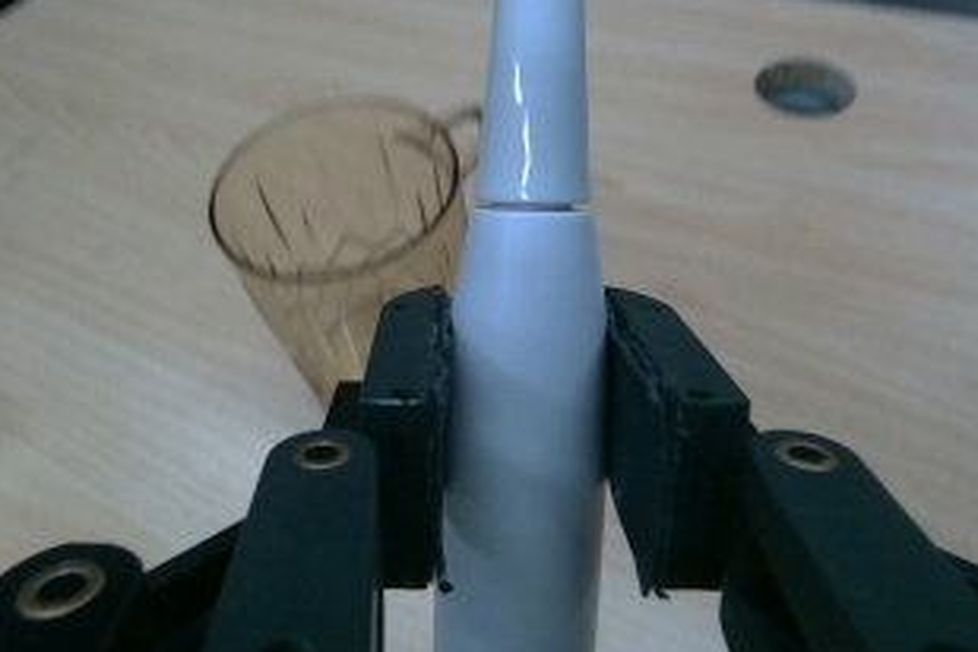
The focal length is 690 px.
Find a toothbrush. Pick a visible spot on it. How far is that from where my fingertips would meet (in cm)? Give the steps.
Where the fingertips would meet: pixel (515, 340), depth ≈ 11.2 cm
Toothbrush: pixel (514, 612), depth ≈ 8.8 cm
Forward = object depth − fingertip depth = 8.8 − 11.2 = -2.4 cm
Right of the fingertips ≈ -0.2 cm
Down from the fingertips ≈ 3.4 cm
Total distance = √(forward² + right² + down²) = √((-2.4)² + (-0.2)² + 3.4²) = 4.2 cm
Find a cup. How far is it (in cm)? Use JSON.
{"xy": [337, 213], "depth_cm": 25.3}
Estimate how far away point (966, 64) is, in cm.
35.3
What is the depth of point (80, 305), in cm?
32.5
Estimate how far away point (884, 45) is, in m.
0.371
